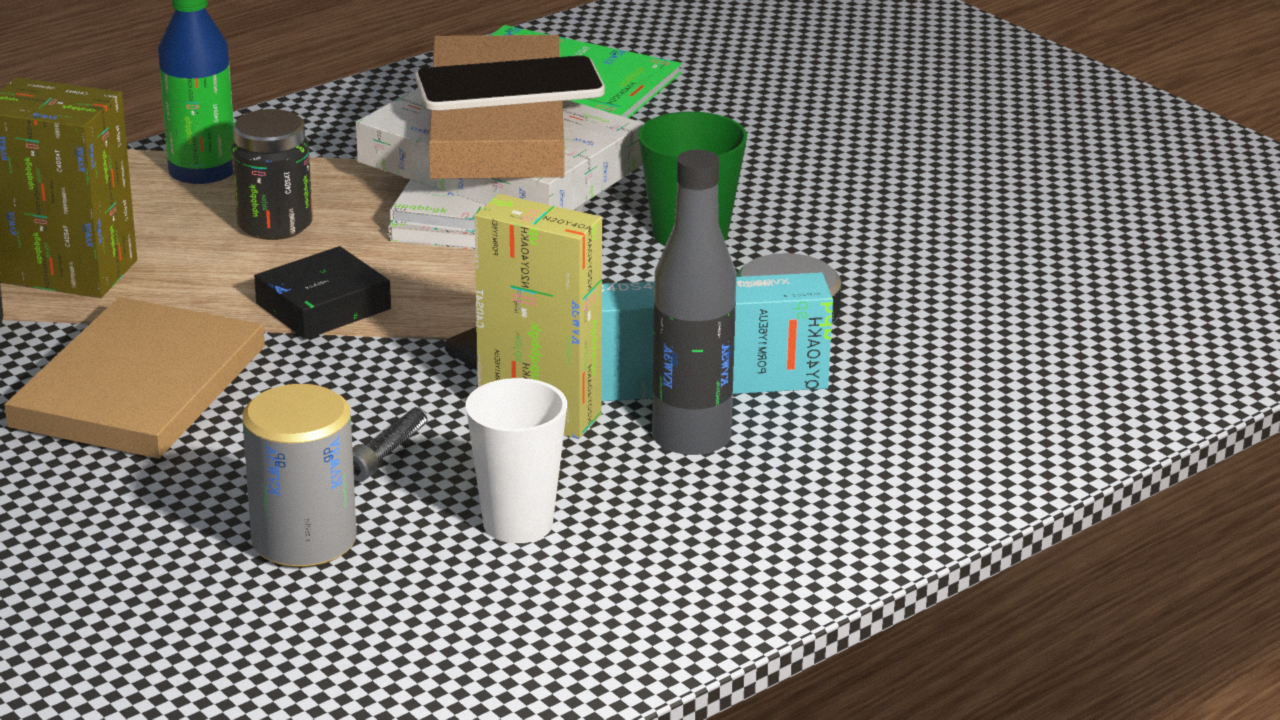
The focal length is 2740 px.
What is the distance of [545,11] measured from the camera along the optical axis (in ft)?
15.02

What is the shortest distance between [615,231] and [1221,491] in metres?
1.26

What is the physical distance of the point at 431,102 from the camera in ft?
7.55

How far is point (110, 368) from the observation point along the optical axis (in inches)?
82.44

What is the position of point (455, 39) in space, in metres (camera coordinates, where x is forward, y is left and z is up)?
(2.434, 0.164, 0.285)

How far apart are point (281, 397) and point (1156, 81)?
8.967 feet

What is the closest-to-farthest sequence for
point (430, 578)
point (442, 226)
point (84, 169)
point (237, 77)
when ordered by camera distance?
point (430, 578) → point (84, 169) → point (442, 226) → point (237, 77)

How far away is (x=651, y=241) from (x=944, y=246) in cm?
25.0

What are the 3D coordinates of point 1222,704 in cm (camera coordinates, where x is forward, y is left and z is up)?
(297.1, -63.2, -37.4)

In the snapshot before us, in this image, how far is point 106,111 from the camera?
218.7 cm

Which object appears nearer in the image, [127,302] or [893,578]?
[893,578]

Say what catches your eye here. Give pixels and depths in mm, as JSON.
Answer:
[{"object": "jar", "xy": [271, 174], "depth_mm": 2284}, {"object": "box", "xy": [322, 292], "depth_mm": 2187}]

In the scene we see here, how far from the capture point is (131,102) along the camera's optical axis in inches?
167.53

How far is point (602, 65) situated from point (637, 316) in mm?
602

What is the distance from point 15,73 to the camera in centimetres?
434.3

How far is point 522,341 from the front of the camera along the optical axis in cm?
203.8

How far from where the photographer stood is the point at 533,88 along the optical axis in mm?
2327

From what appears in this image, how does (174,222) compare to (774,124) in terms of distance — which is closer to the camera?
(174,222)
